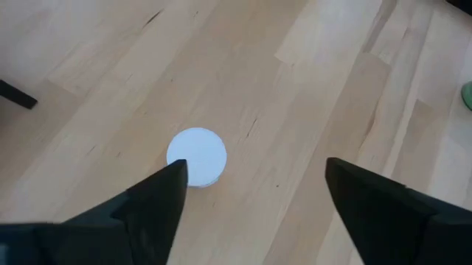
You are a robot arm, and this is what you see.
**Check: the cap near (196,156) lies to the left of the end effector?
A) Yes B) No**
A) Yes

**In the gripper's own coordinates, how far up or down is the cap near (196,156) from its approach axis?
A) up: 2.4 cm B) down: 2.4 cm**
B) down: 2.4 cm

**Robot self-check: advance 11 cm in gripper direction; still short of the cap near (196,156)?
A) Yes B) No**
B) No

